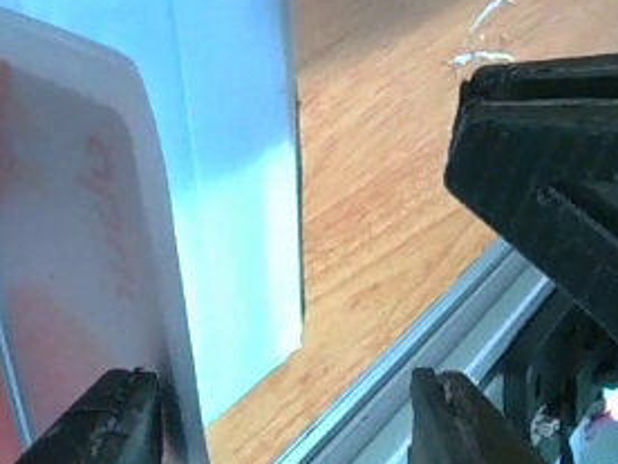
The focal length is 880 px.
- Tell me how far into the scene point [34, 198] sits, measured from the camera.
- 106 millimetres
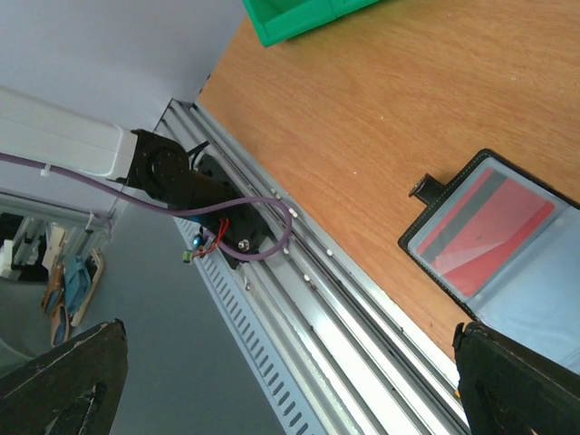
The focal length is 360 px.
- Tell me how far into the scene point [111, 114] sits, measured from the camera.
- 649 millimetres
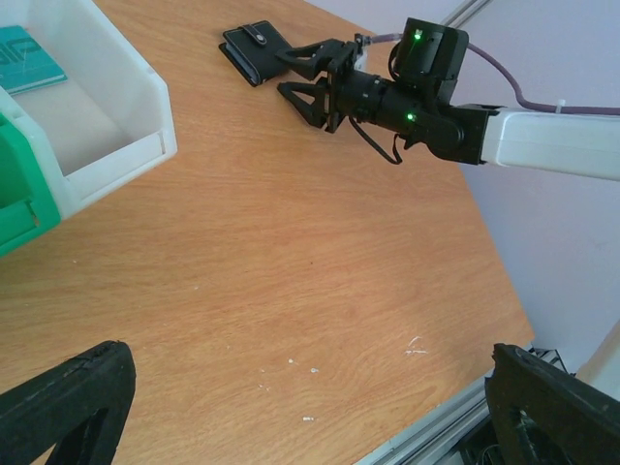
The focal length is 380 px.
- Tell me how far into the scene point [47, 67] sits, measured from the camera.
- 330 millimetres
